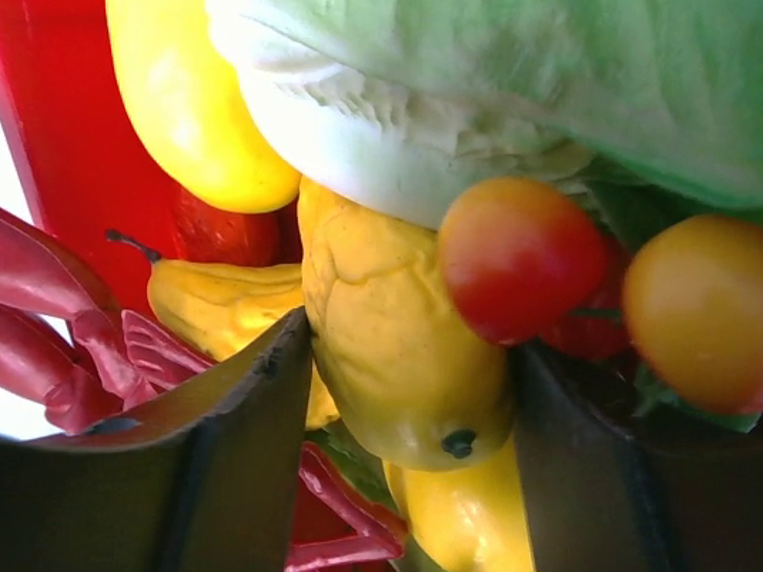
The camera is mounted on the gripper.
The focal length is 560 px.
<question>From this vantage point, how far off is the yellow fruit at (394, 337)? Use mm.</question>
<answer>114 mm</answer>
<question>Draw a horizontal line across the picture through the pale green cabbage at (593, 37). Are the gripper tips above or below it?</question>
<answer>below</answer>
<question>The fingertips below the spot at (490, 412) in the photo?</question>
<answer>no</answer>
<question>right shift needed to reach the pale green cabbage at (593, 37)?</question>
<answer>yes</answer>
